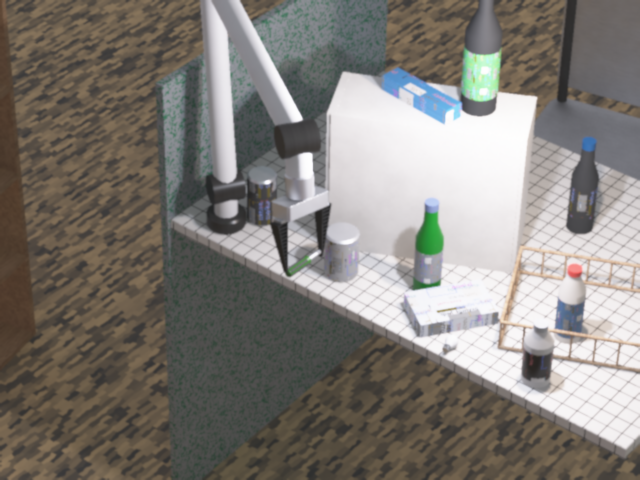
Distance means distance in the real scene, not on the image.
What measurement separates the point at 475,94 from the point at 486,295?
1.383 feet

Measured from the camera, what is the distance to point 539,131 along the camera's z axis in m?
5.48

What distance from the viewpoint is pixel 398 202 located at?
4.29 m

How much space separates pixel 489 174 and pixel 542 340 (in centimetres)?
40.6

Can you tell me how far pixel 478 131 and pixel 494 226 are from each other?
0.768 ft

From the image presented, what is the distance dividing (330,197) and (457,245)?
0.29 m

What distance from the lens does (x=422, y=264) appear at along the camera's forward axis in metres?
4.21

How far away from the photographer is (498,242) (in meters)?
4.30

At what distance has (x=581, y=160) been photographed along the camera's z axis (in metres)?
4.36

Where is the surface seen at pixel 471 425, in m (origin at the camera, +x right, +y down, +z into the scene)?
(0.392, 0.480, 5.217)

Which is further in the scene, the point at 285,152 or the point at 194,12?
the point at 194,12

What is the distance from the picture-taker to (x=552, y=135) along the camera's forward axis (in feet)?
17.92

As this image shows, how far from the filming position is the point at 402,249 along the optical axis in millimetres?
4362

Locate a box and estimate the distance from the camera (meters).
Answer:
(450, 308), 4.184 meters

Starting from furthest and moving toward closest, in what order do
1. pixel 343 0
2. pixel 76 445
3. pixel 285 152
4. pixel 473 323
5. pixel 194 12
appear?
pixel 194 12 > pixel 76 445 > pixel 343 0 > pixel 473 323 > pixel 285 152

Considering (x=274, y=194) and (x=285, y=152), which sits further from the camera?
(x=274, y=194)

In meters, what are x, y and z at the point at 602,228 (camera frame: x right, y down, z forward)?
(0.626, -0.025, 4.470)

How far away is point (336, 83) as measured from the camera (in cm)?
481.8
